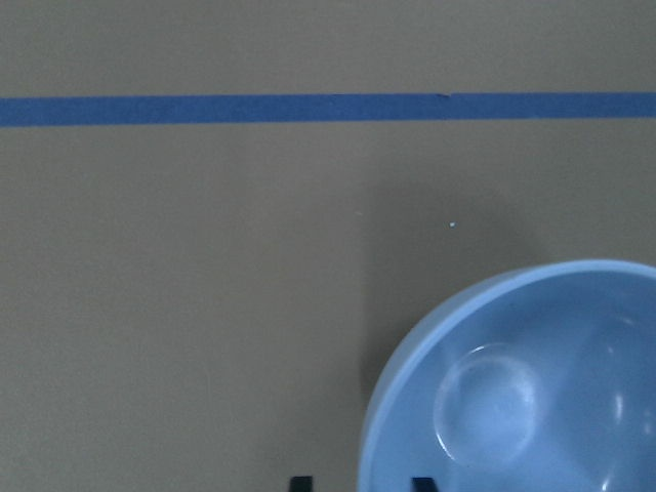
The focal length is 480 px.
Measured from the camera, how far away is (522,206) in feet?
0.624

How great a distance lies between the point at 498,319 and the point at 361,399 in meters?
0.062

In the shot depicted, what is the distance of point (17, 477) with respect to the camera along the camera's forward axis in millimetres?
181

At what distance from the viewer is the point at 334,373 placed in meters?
0.189

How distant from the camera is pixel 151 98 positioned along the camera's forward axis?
172 mm

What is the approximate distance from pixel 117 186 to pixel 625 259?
0.204 metres

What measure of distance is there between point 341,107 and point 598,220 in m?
0.114

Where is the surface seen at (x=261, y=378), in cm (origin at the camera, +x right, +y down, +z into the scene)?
(-2.6, 5.1, 18.6)

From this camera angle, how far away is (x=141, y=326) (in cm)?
18.0

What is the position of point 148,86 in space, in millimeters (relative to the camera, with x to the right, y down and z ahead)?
(-65, -58, 172)

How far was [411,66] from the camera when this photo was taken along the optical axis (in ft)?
0.594

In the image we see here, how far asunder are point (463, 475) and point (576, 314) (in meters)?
0.076

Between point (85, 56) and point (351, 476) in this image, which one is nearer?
point (85, 56)

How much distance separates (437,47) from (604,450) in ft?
0.558

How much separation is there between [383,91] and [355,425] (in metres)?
0.132

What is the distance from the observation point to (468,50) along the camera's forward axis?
0.183m

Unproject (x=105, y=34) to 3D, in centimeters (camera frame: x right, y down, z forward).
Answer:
(-7.9, -7.6, 16.8)

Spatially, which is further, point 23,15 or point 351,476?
point 351,476

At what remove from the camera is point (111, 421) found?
0.182 m

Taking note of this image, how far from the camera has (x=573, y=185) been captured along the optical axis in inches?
7.56
